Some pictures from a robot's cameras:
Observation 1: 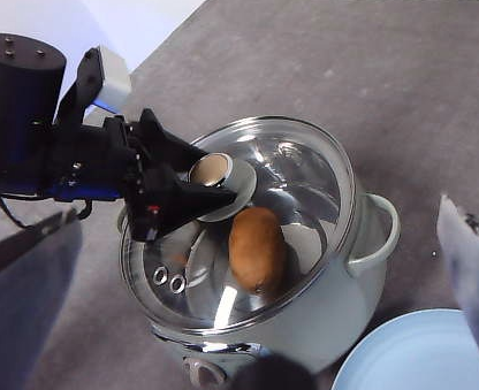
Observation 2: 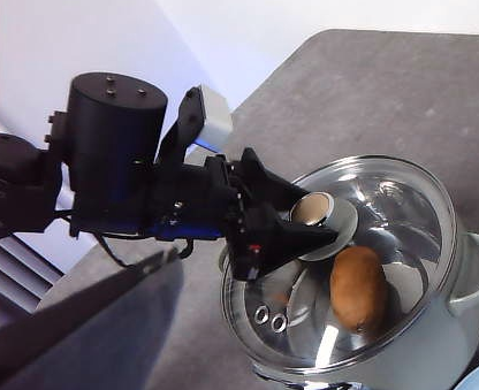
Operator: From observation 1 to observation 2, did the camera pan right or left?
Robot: Left.
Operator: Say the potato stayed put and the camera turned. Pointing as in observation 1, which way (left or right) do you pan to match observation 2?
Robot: Left.
